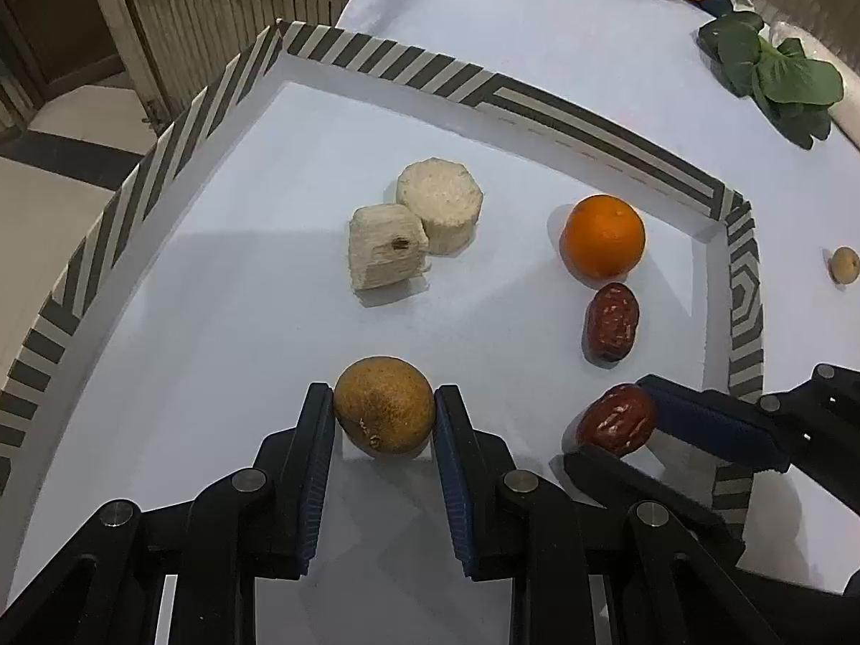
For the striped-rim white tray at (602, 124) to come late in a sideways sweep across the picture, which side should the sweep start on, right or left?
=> left
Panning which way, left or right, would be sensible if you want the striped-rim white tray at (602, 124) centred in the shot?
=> right
